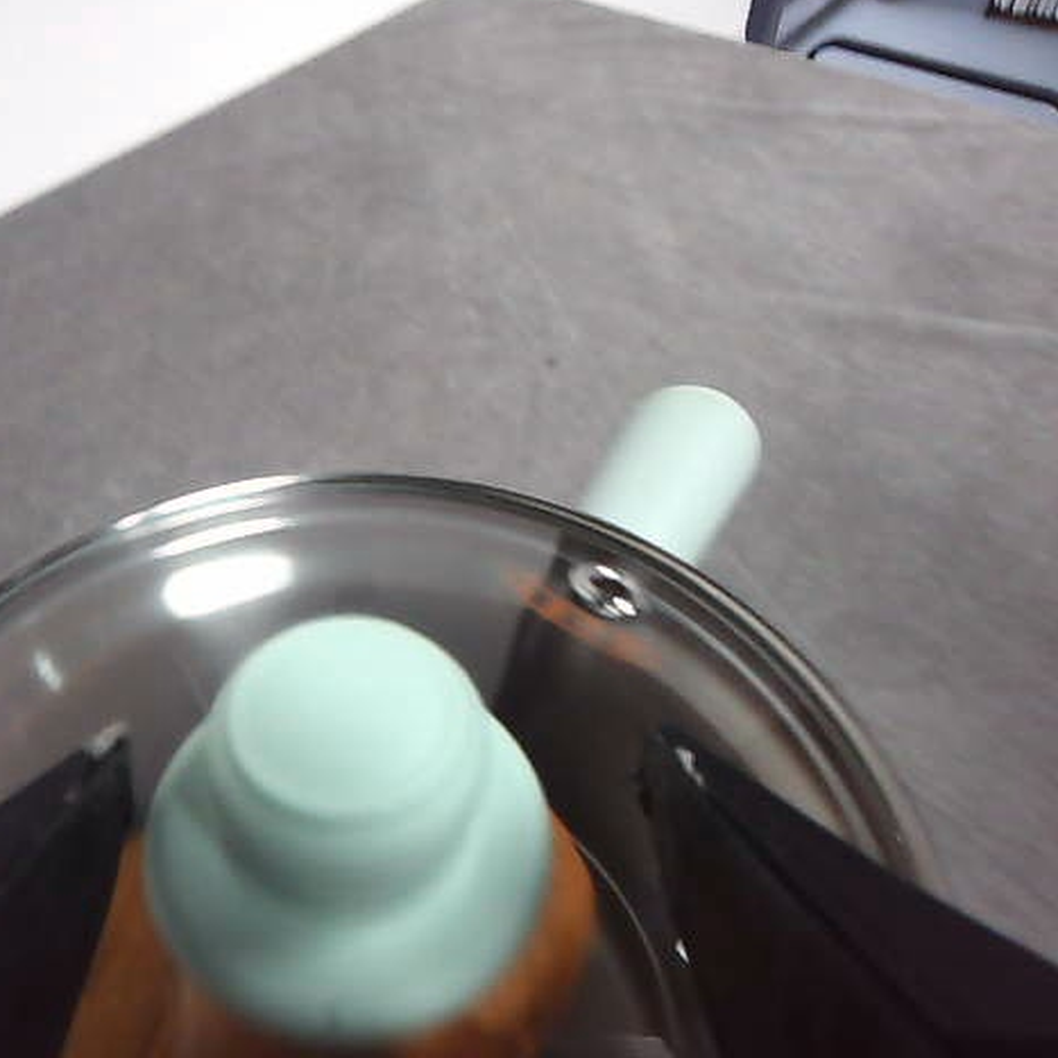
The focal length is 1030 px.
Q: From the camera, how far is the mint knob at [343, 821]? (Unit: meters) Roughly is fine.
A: About 0.10m from the camera.
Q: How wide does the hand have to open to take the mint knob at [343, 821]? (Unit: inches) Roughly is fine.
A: About 2in across.
